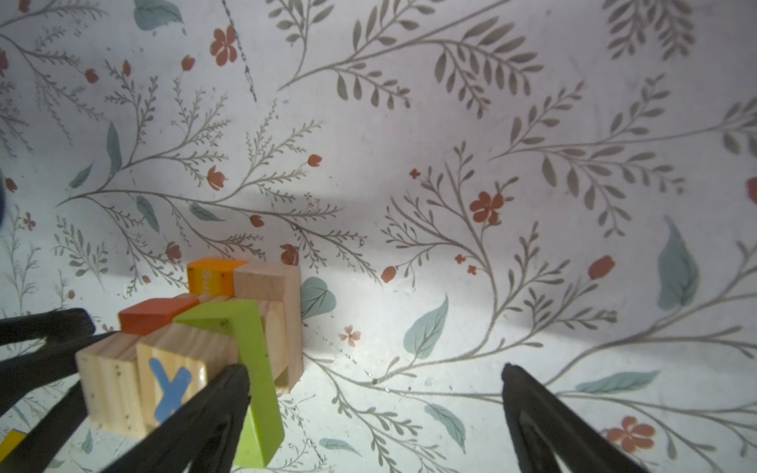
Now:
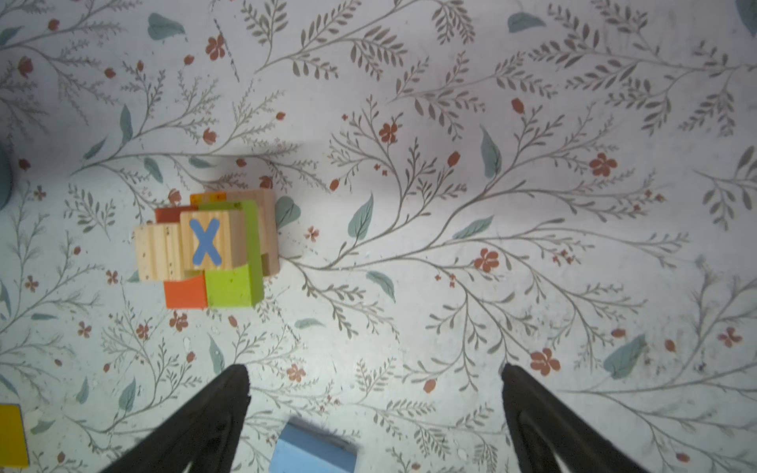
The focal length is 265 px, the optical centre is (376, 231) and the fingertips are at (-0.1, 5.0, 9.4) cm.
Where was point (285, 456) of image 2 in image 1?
out of view
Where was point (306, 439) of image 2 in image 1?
out of view
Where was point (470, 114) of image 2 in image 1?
[649, 195]
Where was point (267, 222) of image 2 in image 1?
[288, 319]
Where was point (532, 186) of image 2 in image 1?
[751, 338]
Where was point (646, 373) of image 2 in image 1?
out of view
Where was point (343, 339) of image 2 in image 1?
out of view
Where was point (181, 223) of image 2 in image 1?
[139, 361]
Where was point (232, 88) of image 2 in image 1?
[246, 110]
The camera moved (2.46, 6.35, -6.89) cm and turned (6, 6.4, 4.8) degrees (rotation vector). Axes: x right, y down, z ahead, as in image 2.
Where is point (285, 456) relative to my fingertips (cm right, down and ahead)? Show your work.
In image 1: out of view, so can't triangulate
Depth by eye ≈ 19.6 cm
Right of the camera ≈ -6.8 cm
Down from the camera ≈ 15.7 cm
Offset = (right, down, depth) - fingertips = (-6.8, 15.7, 19.6) - (-0.1, 5.0, 9.4) = (-6.7, 10.7, 10.2) cm
Between the fingers? no
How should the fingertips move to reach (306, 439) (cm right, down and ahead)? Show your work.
In image 1: out of view, so can't triangulate
Depth by eye ≈ 20.2 cm
Right of the camera ≈ -5.3 cm
Down from the camera ≈ 15.0 cm
Offset = (right, down, depth) - fingertips = (-5.3, 15.0, 20.2) - (-0.1, 5.0, 9.4) = (-5.2, 10.0, 10.8) cm
Between the fingers? no
